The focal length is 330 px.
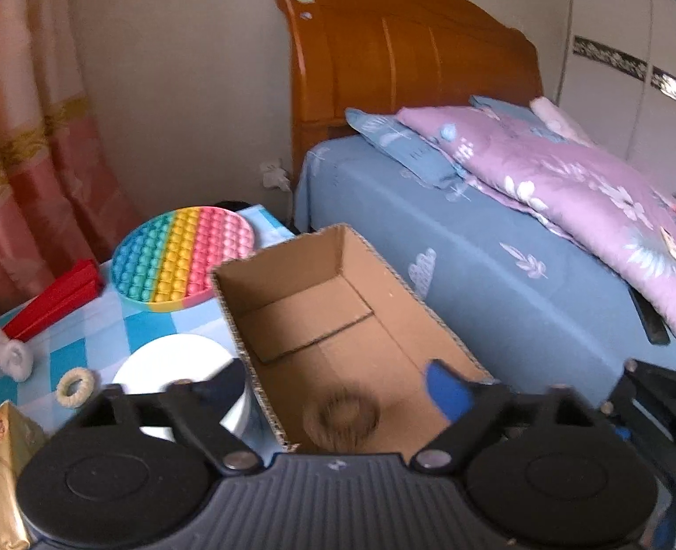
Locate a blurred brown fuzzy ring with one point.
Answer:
(341, 420)

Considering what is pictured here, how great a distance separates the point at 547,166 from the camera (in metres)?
0.70

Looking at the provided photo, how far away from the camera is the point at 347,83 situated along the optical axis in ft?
3.12

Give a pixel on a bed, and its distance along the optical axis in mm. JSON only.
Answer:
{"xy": [495, 237], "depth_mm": 651}

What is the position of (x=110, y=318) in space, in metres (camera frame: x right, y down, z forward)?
(-0.256, 0.047, 0.305)

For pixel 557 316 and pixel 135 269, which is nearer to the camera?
pixel 135 269

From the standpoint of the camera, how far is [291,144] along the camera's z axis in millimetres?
1152

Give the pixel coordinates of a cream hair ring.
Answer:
(76, 387)

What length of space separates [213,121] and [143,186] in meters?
0.32

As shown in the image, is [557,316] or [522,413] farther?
[557,316]

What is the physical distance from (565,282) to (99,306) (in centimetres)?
77.5

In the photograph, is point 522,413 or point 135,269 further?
point 135,269

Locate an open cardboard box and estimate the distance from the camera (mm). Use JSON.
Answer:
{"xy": [341, 307], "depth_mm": 322}

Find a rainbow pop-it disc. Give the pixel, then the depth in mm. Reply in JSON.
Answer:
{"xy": [182, 259], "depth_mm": 365}

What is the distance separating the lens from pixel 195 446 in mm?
64

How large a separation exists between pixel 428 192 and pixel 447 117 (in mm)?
257

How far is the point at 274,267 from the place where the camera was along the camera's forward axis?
0.30 metres

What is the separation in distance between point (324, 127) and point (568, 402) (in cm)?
106.2

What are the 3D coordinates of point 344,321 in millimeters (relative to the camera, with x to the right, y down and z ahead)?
(6, 44, 309)

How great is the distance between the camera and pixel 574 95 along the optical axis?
1978mm

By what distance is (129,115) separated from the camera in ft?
2.52

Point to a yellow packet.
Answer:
(8,470)

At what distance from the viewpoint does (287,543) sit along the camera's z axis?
0.04 m
